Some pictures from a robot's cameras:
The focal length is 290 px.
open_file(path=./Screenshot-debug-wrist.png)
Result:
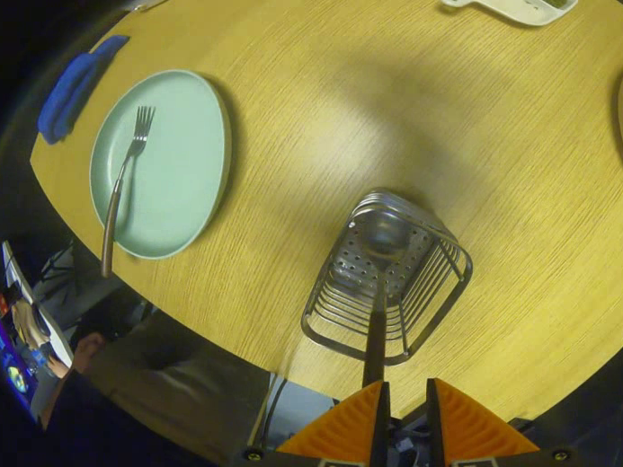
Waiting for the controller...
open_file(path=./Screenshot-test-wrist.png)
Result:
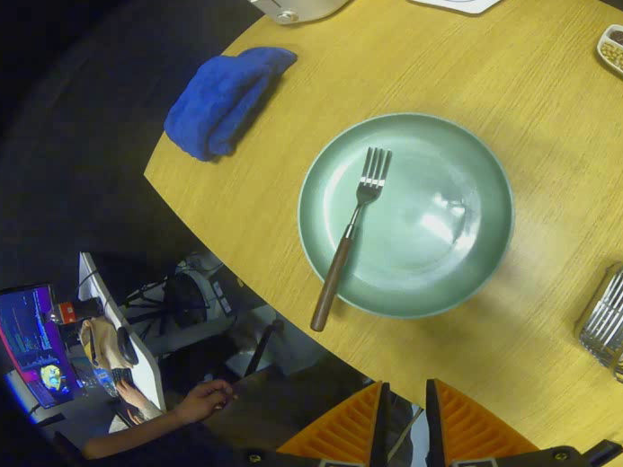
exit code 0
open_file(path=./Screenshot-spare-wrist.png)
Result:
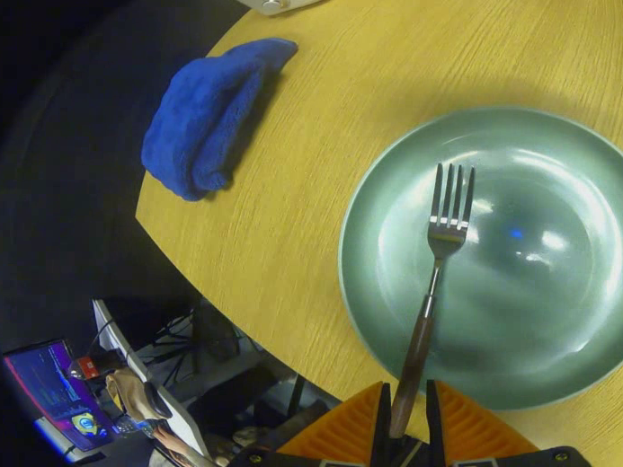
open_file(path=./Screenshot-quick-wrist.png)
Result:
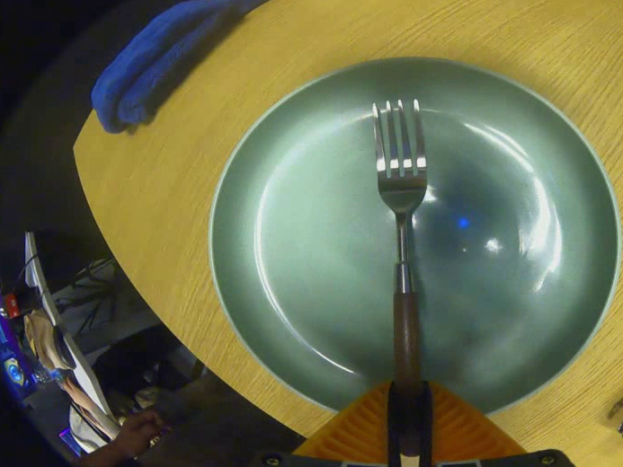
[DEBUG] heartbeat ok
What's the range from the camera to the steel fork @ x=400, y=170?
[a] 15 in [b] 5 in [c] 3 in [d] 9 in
[b]

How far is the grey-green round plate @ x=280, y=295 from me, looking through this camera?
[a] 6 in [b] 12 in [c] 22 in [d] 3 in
[a]

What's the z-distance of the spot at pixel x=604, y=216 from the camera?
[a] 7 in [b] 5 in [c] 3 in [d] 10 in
[c]

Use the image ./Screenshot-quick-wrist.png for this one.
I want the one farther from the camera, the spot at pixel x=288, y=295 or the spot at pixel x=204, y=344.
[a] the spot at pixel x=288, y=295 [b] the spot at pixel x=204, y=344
[b]

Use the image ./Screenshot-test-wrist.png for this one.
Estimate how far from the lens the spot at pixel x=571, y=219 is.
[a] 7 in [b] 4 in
[a]

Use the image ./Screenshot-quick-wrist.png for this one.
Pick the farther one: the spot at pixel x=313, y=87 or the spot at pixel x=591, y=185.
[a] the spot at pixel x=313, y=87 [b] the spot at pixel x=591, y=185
[a]

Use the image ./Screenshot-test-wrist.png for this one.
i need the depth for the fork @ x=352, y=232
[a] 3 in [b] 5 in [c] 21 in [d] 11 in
[d]

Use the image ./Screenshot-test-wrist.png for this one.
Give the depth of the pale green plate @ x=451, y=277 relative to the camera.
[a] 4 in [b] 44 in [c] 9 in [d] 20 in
[c]

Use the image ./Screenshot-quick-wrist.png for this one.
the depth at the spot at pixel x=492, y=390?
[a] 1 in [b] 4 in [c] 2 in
[b]

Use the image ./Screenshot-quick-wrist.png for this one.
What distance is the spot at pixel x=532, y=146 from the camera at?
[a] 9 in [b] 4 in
[b]

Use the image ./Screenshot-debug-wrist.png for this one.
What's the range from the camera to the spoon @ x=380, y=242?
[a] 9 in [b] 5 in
[a]

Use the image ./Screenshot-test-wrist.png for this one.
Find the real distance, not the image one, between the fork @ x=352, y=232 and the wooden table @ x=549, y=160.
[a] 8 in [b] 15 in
[a]

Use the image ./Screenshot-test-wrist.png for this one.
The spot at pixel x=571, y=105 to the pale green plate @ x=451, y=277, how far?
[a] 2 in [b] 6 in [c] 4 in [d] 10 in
[d]

